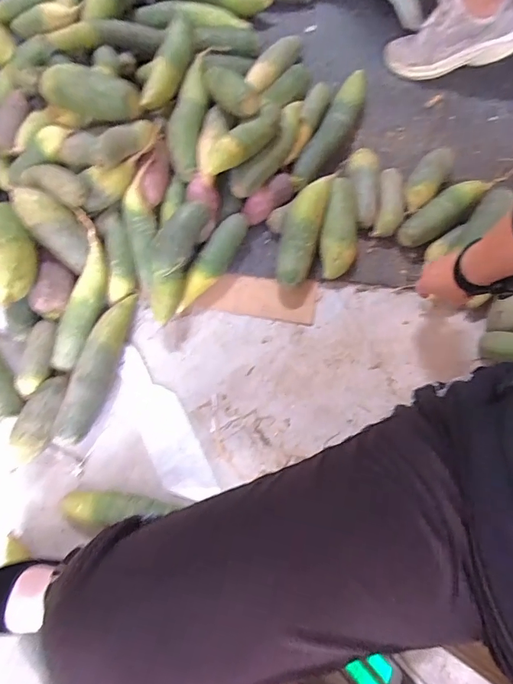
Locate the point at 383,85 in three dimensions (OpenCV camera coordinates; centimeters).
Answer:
(27.0, -54.5, 86.1)

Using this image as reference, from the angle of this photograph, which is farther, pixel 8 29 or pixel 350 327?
pixel 8 29

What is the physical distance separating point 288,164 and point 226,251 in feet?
0.772

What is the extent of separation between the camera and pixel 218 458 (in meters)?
0.665

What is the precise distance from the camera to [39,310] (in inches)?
28.22

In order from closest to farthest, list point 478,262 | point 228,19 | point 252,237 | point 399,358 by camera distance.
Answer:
point 478,262 → point 399,358 → point 252,237 → point 228,19

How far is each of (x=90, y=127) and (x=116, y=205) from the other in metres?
0.145

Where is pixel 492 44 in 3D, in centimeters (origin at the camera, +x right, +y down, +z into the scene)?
(45.1, -57.1, 77.6)

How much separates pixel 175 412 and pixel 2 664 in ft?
1.482

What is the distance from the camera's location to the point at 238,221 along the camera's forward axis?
732mm

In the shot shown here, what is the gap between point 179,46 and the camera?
80.0cm

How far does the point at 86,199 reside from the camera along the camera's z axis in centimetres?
71.5

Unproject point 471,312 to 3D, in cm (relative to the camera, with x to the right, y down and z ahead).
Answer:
(37.7, -5.2, 70.8)

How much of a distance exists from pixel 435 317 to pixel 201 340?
16.64 inches

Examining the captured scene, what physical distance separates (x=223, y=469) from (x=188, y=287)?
312 mm

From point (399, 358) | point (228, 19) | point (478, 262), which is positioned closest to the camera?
point (478, 262)

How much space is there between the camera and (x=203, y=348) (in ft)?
2.389

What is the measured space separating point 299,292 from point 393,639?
0.546 metres

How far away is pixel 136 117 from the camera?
0.703m

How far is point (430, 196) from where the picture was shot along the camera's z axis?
2.407 ft

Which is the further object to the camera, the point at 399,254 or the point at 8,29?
the point at 8,29

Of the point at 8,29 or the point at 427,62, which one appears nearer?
the point at 427,62

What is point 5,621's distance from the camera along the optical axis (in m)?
0.527
